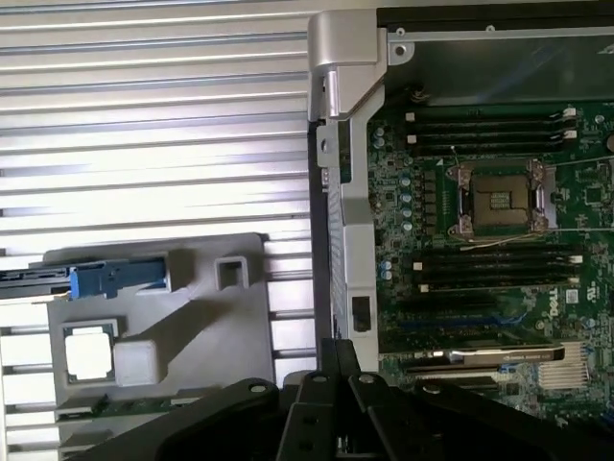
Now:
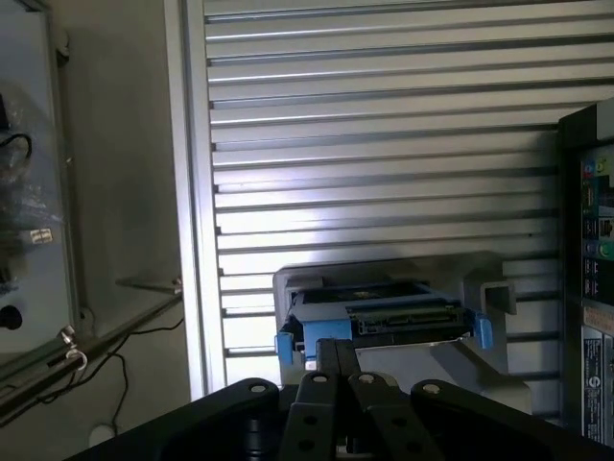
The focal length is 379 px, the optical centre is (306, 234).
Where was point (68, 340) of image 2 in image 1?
out of view
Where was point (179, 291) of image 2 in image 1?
hidden
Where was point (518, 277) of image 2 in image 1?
[279, 256]
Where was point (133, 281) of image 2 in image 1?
hidden
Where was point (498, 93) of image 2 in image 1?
[255, 81]
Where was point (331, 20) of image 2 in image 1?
[98, 13]
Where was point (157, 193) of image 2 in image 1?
hidden
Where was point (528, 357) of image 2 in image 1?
[292, 335]
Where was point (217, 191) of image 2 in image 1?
out of view
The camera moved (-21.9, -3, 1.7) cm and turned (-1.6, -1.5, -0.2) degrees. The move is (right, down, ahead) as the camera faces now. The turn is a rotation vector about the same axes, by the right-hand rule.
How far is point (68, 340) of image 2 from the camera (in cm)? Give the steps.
In image 1: out of view, so can't triangulate
Depth by eye ~ 45.1 cm
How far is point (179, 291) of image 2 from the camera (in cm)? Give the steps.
In image 1: hidden, so can't triangulate
Depth by eye ~ 83.8 cm
